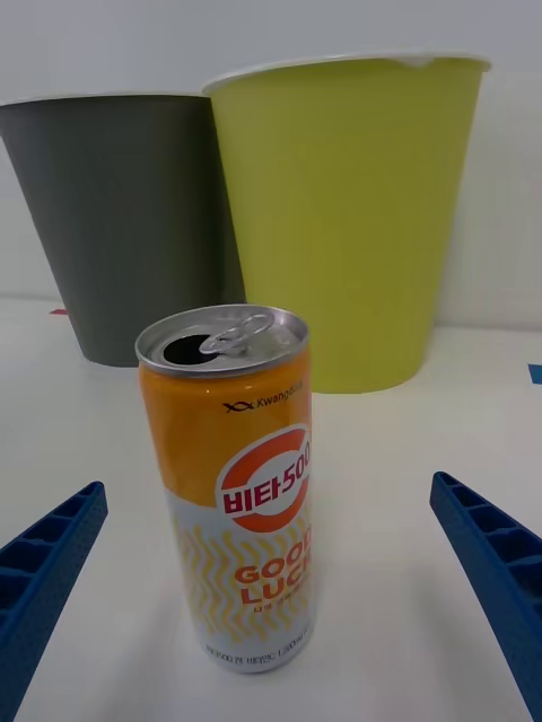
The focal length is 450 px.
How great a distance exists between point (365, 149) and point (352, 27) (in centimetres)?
22.8

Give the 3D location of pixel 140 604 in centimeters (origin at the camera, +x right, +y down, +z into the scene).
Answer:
(-5.7, 10.8, 19.8)

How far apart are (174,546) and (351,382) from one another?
0.191 m

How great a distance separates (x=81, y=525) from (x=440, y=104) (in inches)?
11.47

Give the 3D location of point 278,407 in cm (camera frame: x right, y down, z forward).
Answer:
(0.3, 1.2, 11.9)

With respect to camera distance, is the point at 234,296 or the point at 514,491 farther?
the point at 234,296

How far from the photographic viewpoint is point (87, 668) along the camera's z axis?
17.4cm

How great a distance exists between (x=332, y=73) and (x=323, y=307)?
0.478ft

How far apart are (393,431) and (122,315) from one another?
0.256 meters

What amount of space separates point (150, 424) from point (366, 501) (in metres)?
0.162

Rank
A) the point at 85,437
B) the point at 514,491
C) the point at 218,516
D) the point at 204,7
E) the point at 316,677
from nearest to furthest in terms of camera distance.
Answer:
the point at 218,516 → the point at 316,677 → the point at 514,491 → the point at 85,437 → the point at 204,7

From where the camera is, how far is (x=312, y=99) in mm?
255

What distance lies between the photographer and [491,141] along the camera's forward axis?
0.403 m

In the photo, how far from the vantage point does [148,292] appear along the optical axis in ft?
1.300

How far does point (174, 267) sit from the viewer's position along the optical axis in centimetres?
39.5

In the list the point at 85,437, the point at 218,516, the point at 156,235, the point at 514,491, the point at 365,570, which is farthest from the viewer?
the point at 156,235

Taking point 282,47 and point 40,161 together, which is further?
point 282,47

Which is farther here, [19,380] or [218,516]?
[19,380]

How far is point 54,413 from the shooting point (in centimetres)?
35.8

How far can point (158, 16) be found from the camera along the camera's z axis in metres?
0.455

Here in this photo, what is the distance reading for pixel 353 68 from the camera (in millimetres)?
242

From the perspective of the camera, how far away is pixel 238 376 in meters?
0.111

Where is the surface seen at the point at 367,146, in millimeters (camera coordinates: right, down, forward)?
(61, -132, 266)
